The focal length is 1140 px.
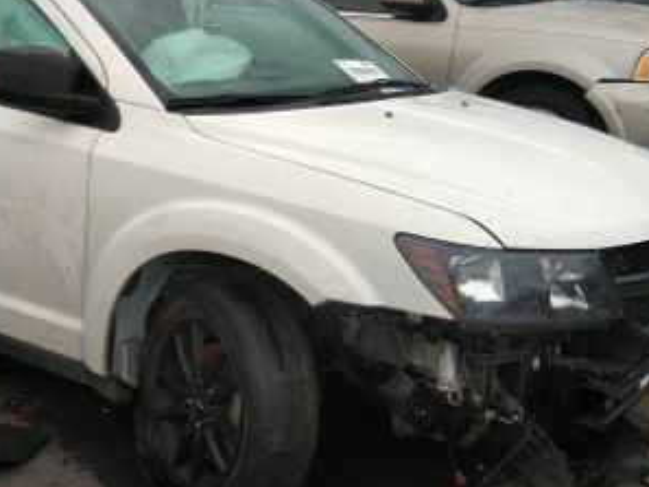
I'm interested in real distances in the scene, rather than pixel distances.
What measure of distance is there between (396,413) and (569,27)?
17.1 feet

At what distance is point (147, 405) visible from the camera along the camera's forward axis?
3487 millimetres

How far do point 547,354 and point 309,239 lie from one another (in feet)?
2.29

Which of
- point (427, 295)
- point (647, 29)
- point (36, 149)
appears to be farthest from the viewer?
point (647, 29)

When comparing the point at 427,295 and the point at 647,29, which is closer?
the point at 427,295

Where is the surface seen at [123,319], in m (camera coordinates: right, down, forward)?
(-0.64, 0.24, 3.57)

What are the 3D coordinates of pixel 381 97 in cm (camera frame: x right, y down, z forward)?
(20, -53, 414)

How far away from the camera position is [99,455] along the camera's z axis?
3874mm

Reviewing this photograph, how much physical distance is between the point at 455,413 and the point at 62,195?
1416 mm

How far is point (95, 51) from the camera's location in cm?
361

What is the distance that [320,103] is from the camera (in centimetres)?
386

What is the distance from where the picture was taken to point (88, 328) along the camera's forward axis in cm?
358

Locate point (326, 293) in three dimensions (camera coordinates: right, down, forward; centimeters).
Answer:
(0, 13, 305)

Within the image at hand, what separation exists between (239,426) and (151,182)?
2.51 feet

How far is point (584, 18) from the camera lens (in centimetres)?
789

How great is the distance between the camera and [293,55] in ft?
13.7

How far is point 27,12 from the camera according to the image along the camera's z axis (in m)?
3.82

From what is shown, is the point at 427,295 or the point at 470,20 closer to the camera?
the point at 427,295

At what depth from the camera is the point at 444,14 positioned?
8.01 meters

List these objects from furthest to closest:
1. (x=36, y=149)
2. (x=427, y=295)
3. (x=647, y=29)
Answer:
(x=647, y=29) → (x=36, y=149) → (x=427, y=295)

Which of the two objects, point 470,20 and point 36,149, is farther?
point 470,20

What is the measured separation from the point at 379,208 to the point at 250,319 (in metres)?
0.49

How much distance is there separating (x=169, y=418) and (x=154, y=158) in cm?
79
